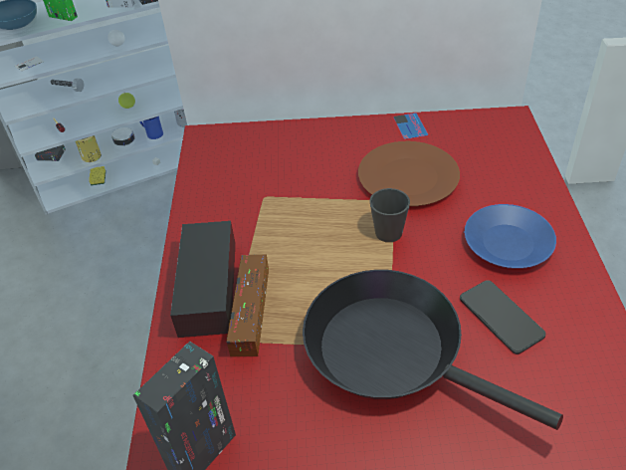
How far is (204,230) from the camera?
3.761ft

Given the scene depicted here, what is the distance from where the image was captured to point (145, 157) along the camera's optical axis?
2860mm

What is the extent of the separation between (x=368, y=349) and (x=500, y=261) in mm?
290

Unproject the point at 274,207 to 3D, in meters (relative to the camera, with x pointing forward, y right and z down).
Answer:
(1.266, -0.074, -0.052)

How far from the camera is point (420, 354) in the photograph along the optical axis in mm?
1000

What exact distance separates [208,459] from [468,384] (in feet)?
1.210

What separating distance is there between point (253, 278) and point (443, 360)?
33.4 cm

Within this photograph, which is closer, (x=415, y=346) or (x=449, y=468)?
(x=449, y=468)

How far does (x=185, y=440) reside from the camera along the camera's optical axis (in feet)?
2.701

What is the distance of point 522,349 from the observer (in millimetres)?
991

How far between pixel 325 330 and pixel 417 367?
0.158 m

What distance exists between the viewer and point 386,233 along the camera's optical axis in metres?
1.161

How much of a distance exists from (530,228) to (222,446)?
0.656m

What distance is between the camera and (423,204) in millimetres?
1224

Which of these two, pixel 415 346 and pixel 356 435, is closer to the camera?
pixel 356 435

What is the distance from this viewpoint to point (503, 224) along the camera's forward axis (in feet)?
3.907

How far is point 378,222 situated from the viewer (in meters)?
1.147

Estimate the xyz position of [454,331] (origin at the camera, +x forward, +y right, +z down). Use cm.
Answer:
(99.0, 21.5, 14.6)

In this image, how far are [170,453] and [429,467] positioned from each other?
338 mm

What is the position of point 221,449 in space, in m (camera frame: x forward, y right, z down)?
(0.912, -0.125, 0.294)
